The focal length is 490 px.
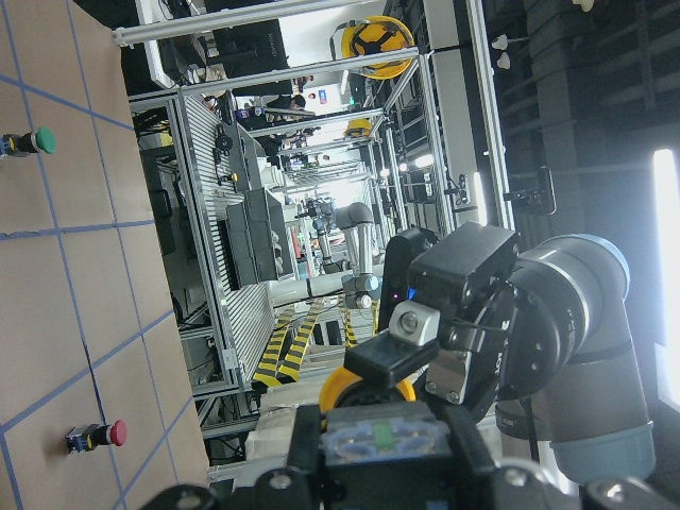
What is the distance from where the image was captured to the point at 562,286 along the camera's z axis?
29.4cm

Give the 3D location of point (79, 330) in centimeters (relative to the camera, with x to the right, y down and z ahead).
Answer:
(-44.6, 12.5, 83.2)

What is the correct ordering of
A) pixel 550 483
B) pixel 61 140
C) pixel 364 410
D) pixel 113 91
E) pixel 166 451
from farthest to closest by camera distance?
pixel 113 91 > pixel 166 451 > pixel 61 140 > pixel 364 410 > pixel 550 483

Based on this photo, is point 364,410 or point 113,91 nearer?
point 364,410

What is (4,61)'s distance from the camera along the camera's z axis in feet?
2.481

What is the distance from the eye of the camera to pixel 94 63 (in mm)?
1092

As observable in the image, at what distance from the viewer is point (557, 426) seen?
38.3 cm

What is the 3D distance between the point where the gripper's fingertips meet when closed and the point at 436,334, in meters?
0.058

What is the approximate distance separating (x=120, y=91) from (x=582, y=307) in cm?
123.5

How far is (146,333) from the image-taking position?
1.108 metres

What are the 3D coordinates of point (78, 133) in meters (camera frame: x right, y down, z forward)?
(-0.516, -0.241, 0.958)

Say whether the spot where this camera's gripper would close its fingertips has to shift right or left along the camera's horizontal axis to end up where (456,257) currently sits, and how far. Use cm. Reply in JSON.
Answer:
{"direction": "right", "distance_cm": 3.8}

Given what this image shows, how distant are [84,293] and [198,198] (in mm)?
1068

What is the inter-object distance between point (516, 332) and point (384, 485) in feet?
0.565

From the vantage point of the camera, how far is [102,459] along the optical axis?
83.1 cm

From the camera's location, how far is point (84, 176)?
37.61 inches

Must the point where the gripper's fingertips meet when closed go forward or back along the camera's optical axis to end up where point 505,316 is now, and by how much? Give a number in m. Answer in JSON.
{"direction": "forward", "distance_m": 0.095}

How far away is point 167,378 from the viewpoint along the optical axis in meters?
1.183

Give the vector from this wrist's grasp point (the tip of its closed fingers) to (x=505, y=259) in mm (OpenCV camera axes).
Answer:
(67, -56, 81)

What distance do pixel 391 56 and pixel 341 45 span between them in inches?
10.03

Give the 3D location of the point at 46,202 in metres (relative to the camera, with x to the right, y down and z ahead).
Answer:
(-0.485, -0.089, 0.804)

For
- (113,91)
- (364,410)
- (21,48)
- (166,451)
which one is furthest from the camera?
(113,91)

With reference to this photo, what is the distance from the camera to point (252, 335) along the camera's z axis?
2.417 meters

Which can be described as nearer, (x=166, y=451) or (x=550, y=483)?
(x=550, y=483)

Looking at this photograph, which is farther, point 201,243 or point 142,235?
point 201,243

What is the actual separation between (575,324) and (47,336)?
0.740m

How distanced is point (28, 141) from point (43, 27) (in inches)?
13.71
